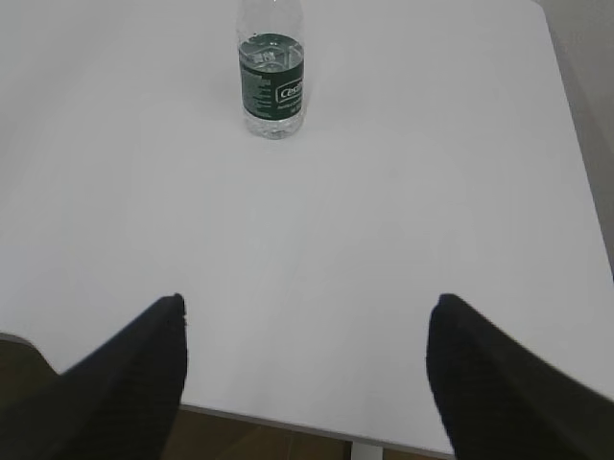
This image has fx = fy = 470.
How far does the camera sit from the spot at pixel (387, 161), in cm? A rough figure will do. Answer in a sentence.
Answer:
The distance between the lens and the spot at pixel (387, 161) is 46 cm.
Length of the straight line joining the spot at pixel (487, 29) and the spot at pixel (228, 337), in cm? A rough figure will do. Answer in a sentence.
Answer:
The direct distance between the spot at pixel (487, 29) and the spot at pixel (228, 337) works out to 51 cm.
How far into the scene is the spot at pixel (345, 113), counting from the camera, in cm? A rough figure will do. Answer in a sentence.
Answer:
Seen from the camera, the spot at pixel (345, 113) lies at a depth of 50 cm.
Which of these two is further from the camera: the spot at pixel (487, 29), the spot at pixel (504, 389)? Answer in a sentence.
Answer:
Depth comparison of the spot at pixel (487, 29) and the spot at pixel (504, 389): the farther is the spot at pixel (487, 29).
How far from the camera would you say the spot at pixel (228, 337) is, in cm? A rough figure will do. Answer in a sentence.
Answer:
Measured from the camera, the spot at pixel (228, 337) is 35 cm away.
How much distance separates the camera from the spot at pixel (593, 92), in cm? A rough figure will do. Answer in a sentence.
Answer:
Seen from the camera, the spot at pixel (593, 92) lies at a depth of 73 cm.
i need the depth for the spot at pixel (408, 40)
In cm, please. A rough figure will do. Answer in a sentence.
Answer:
In this image, the depth of the spot at pixel (408, 40) is roughly 58 cm.
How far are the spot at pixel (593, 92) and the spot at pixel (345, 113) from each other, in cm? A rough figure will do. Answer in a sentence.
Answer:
Measured in 3D, the distance from the spot at pixel (593, 92) to the spot at pixel (345, 113) is 47 cm.
